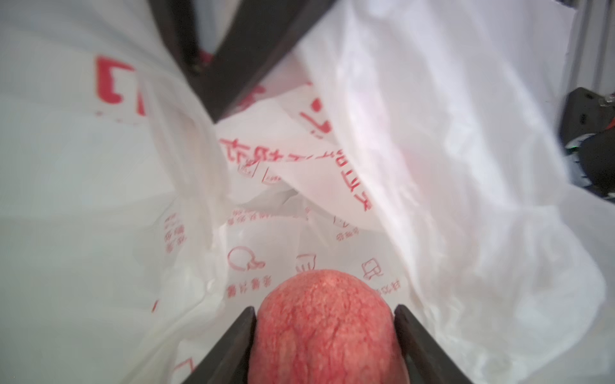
> Give the straight-line distance between the peach and the tool tip. I need it in mm. A rough figure will do. Just the number.
25
